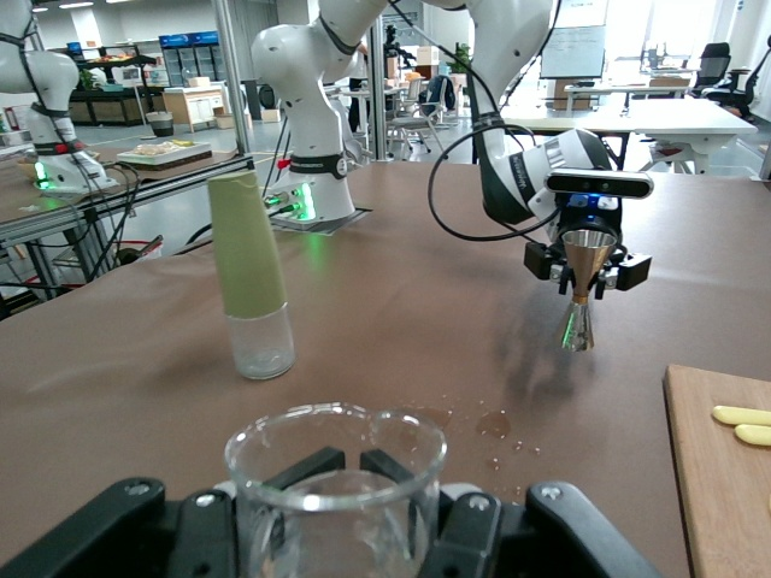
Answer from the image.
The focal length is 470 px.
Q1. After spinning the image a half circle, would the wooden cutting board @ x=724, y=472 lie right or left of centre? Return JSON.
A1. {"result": "left"}

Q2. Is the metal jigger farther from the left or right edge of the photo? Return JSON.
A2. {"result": "left"}

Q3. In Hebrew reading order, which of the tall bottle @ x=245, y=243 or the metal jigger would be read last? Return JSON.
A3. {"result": "the tall bottle"}

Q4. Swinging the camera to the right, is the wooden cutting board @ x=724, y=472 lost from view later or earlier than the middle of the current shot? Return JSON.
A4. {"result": "later"}

